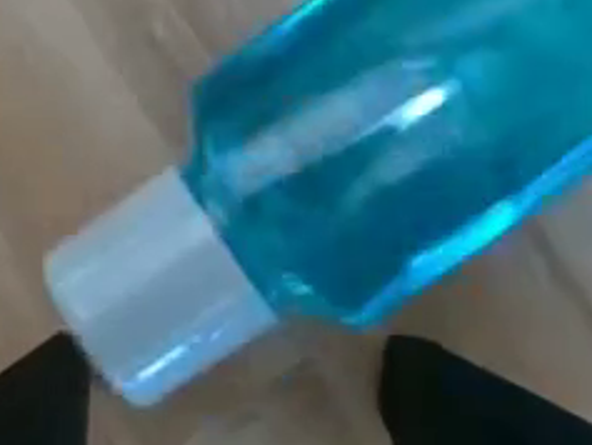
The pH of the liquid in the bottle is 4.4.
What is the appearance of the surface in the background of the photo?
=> It is a light brown surface that resembles wood.
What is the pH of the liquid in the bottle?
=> 4.4
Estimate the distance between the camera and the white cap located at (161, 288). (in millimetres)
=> 88 mm
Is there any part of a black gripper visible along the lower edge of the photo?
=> Yes, there is.
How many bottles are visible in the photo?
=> One bottle
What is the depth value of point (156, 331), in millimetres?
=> 89 mm
